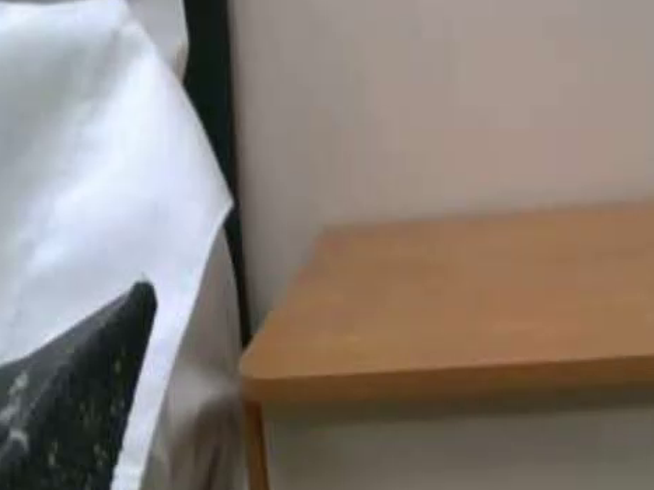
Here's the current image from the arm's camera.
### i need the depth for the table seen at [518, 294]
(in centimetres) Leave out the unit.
50.0

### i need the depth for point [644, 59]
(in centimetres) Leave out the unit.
67.6

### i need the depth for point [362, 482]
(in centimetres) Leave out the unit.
44.7

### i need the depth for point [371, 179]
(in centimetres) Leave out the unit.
74.3

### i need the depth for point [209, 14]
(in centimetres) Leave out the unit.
70.7

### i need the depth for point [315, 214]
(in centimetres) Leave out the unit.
76.1

